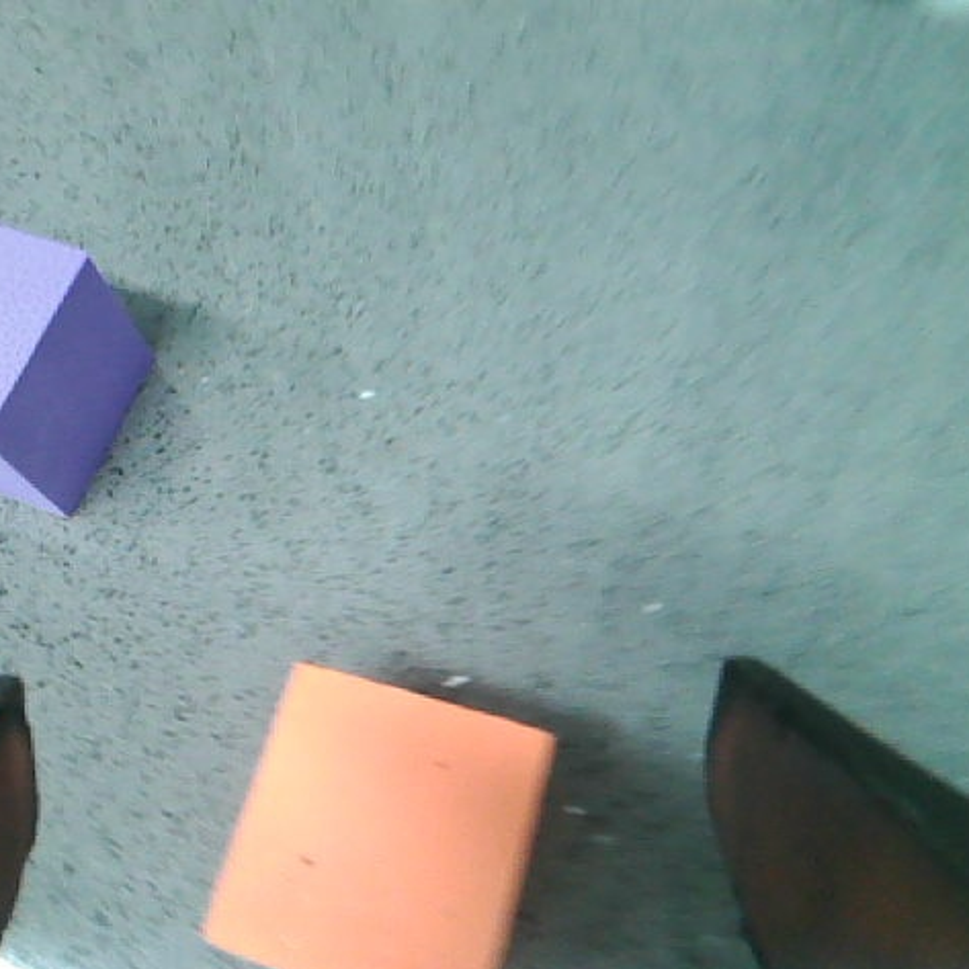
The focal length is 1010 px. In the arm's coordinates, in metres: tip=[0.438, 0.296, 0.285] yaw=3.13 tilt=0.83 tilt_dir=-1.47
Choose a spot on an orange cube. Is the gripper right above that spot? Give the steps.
Orange cube: at (377, 861)
Where the gripper would land: (458, 849)
Gap right in the image ≈ -0.016 m
Gap up in the image ≈ -0.001 m
Image right, in the arm's axes = (cos(yaw), sin(yaw)) = (cos(3.13), sin(3.13)) = (-1.000, 0.012)
Image up, in the arm's axes = (-sin(yaw), cos(yaw)) = (-0.012, -1.000)
Move = gap right × image right + gap up × image up = -0.016 × (-1.000, 0.012) + (-0.001) × (-0.012, -1.000) = (0.016, 0.001) m
New position = tip + move = (0.438, 0.296) + (0.016, 0.001) = (0.454, 0.297) m
Distance to move = √(0.016² + 0.001²) = 0.016 m
Lined up (within 0.02 m)? 0.016 < 0.02, so yes
